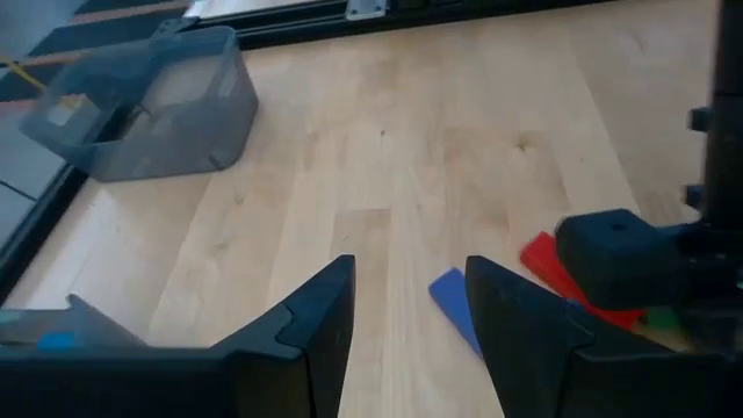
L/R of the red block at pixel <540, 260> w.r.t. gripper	Right
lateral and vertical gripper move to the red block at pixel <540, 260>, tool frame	10.3cm to the right and 6.2cm down
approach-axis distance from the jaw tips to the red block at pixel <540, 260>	13.4cm
